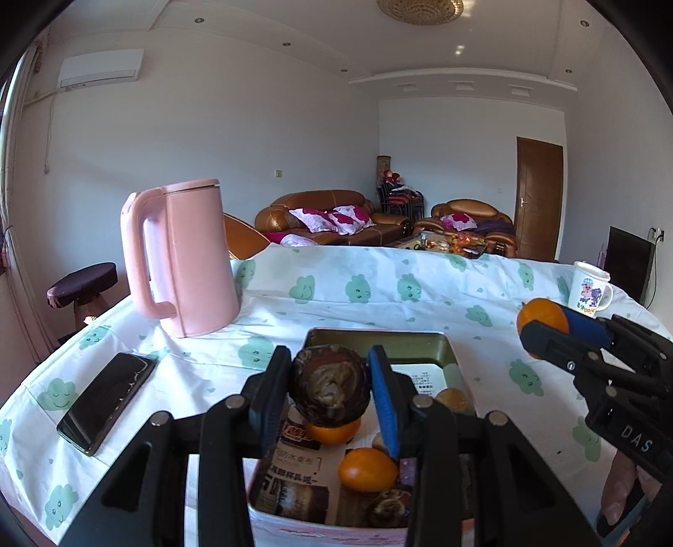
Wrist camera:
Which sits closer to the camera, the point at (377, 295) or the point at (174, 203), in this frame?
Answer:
The point at (174, 203).
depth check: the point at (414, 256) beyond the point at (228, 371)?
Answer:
Yes.
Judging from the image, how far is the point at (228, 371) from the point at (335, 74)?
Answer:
432.3 centimetres.
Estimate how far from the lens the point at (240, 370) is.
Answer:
26.1 centimetres.
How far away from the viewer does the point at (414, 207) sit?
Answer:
396.4 centimetres.
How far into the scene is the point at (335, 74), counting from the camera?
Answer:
294.7 centimetres.
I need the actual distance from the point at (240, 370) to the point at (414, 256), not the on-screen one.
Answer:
36.8 centimetres.
